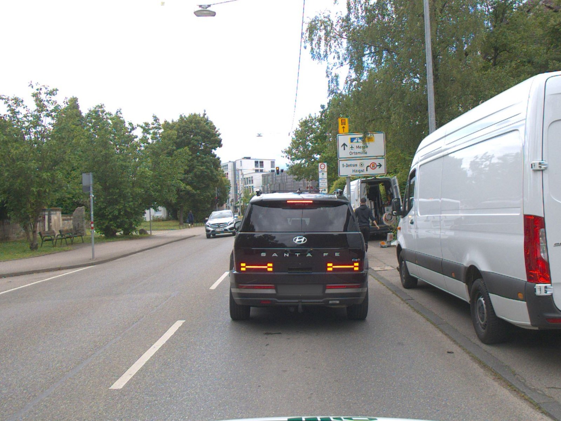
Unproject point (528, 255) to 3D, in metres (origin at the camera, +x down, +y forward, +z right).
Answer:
(0.39, 4.98, 2.22)

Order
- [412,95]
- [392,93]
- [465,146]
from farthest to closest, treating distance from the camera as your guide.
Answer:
[392,93], [412,95], [465,146]

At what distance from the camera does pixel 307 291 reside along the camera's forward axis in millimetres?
6977

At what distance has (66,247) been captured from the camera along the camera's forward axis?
28.2 m

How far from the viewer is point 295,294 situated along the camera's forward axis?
7.09m

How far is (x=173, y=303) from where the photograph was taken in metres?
9.29

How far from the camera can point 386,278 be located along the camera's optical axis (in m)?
12.1

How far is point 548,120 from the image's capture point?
487cm

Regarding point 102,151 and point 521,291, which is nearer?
point 521,291

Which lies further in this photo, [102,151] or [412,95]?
[102,151]

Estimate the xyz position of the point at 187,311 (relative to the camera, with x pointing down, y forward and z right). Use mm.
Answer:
(1430, 8503, -1383)

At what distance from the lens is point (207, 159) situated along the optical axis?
5986cm

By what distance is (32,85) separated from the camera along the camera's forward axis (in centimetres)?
2261

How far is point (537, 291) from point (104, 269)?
48.2ft

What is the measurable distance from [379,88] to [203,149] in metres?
41.0

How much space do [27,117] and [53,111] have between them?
971 millimetres

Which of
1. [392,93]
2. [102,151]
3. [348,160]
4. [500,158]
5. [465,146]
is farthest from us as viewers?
[102,151]

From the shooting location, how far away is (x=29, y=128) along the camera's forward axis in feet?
72.2

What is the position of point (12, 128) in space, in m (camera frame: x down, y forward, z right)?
(-2.97, 22.07, -10.24)

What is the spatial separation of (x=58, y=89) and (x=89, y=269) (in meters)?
8.80

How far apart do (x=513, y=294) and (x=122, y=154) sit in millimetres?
31600

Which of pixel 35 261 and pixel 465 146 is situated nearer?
pixel 465 146

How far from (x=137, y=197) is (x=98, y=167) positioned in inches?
107
